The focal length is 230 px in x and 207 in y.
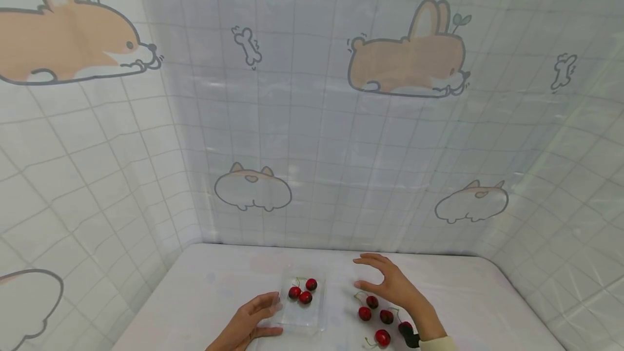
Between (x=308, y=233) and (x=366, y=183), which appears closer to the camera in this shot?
(x=366, y=183)

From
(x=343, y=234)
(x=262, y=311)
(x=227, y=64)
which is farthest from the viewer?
(x=343, y=234)

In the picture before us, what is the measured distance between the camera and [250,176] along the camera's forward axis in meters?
0.587

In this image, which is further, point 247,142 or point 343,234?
point 343,234

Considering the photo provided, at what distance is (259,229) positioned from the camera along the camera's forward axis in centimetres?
70.6

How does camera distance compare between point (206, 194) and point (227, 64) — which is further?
point (206, 194)

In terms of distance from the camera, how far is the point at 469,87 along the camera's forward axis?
45.2 centimetres

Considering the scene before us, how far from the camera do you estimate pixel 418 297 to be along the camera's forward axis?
46.3cm

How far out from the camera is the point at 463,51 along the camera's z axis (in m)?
0.413

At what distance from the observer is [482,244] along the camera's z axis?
2.341 feet

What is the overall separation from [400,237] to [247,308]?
47.7 cm

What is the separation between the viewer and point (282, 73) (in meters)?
0.451

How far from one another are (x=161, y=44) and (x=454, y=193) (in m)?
0.762

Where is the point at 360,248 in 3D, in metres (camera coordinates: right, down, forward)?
(0.132, 0.266, 0.749)

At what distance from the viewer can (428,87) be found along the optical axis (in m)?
0.445

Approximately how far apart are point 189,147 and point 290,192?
28.4 centimetres

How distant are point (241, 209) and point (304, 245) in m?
0.248

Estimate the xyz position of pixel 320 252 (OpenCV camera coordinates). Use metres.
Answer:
(0.001, 0.278, 0.742)

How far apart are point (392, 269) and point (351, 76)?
465mm

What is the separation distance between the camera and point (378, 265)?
51.9 centimetres

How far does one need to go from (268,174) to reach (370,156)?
0.260 meters

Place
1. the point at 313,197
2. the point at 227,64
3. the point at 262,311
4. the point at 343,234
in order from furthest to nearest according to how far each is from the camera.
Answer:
1. the point at 343,234
2. the point at 313,197
3. the point at 262,311
4. the point at 227,64

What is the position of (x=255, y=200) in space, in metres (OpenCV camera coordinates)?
(-0.181, 0.077, 0.633)
